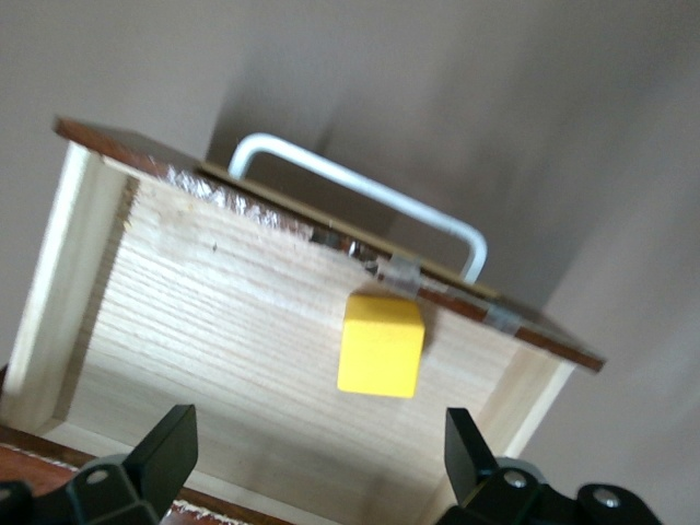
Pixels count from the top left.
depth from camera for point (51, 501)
about 0.103 m
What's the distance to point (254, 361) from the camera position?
about 0.317 m
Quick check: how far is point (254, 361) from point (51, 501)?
about 0.215 m
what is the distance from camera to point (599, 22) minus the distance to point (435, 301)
about 0.114 m
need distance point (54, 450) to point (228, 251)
about 0.161 m
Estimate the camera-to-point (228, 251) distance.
about 0.295 m
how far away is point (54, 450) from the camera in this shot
about 0.257 m
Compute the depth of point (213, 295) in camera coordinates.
about 0.304 m
